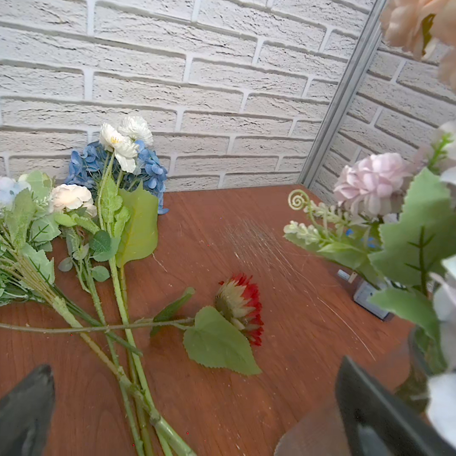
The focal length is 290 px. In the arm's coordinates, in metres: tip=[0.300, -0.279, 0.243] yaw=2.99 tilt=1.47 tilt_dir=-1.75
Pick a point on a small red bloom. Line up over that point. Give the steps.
Small red bloom: pixel (240, 305)
Where the gripper would land: below the picture
Error right in the picture ≈ 0.093 m
Error up in the picture ≈ 0.179 m
Picture right, in the arm's axes = (cos(yaw), sin(yaw)) = (cos(2.99), sin(2.99)) = (-0.989, 0.151)
Picture up, in the arm's axes = (-sin(yaw), cos(yaw)) = (-0.151, -0.989)
Move = error right × picture right + error up × picture up = 0.093 × (-0.989, 0.151) + 0.179 × (-0.151, -0.989) = (-0.119, -0.163) m
Target = tip + move = (0.300, -0.279) + (-0.119, -0.163) = (0.181, -0.442) m
Length of the move = √((-0.119)² + (-0.163)²) = 0.202 m
Lined up before moving (within 0.02 m)? 0.202 ≥ 0.02, so no
